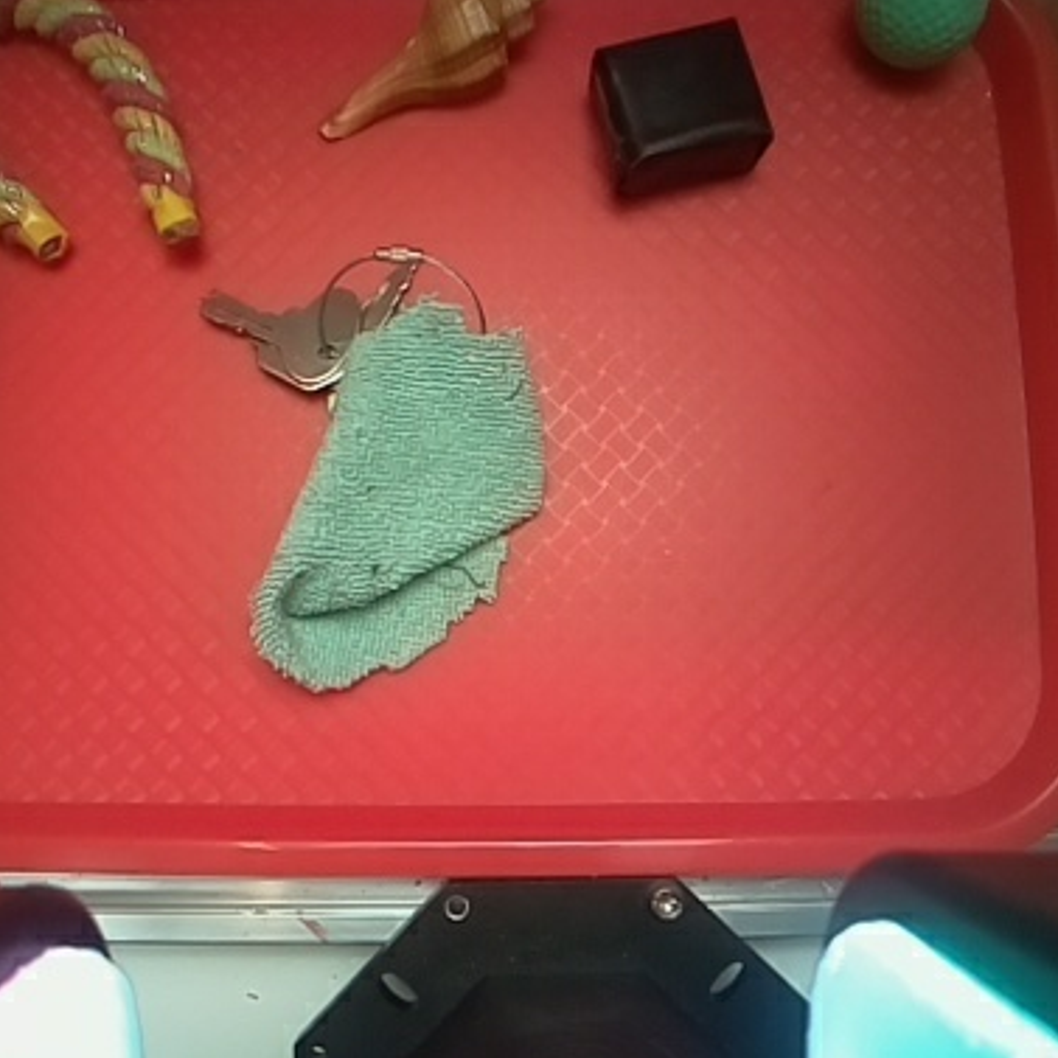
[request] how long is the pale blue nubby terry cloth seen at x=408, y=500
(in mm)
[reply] about 122 millimeters
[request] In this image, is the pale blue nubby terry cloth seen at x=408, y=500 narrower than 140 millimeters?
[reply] yes
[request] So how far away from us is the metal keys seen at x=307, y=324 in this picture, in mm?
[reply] about 304 millimeters
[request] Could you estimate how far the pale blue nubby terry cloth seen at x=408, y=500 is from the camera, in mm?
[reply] about 293 millimeters
